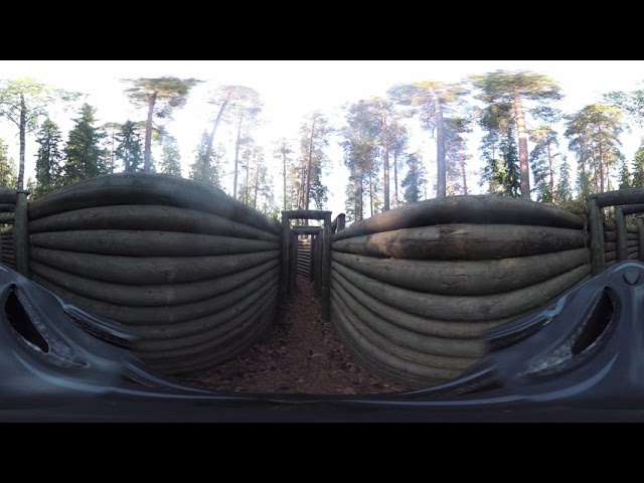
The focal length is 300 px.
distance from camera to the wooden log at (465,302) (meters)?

approx. 3.43 m

